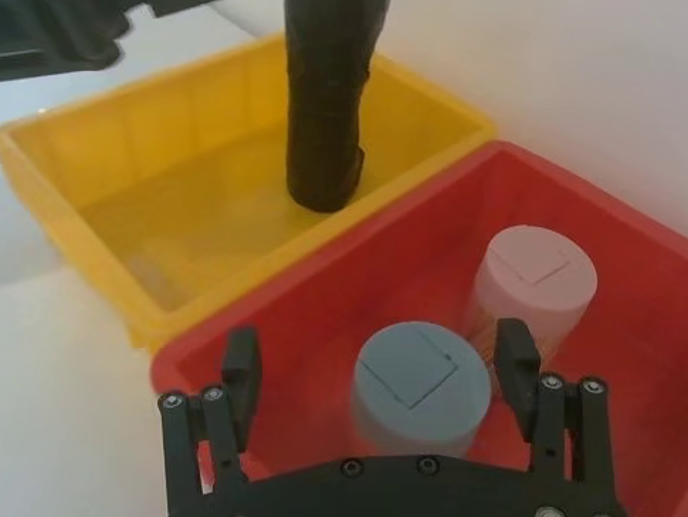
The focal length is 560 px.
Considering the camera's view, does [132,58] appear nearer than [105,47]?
No

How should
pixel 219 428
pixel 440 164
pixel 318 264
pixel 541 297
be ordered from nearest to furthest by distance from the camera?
pixel 219 428, pixel 541 297, pixel 318 264, pixel 440 164

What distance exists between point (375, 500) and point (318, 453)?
6.46 inches

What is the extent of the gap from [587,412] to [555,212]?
19.4cm

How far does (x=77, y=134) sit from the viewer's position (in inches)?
12.71

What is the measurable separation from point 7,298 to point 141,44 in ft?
0.916

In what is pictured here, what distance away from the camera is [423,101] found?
0.356m

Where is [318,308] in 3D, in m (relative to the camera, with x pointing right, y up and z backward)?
(-0.012, -0.024, -0.269)

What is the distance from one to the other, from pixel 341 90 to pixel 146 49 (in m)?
0.272

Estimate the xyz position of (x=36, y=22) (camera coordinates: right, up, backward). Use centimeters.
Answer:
(-5.6, 4.3, -10.0)

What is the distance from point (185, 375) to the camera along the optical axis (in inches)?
8.48

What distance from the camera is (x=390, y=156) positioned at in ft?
1.281

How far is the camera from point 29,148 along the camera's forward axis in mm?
307

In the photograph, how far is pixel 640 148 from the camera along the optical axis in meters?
0.305

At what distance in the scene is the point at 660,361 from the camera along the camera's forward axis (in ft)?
0.984

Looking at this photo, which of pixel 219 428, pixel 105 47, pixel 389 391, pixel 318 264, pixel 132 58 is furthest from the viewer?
pixel 132 58

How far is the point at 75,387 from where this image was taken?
0.279m

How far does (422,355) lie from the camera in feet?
0.669

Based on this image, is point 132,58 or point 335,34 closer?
point 335,34

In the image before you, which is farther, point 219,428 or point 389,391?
point 389,391

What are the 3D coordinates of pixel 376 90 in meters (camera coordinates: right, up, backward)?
(0.023, 0.116, -0.380)

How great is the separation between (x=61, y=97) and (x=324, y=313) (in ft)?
0.970

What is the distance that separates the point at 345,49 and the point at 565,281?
6.03 inches
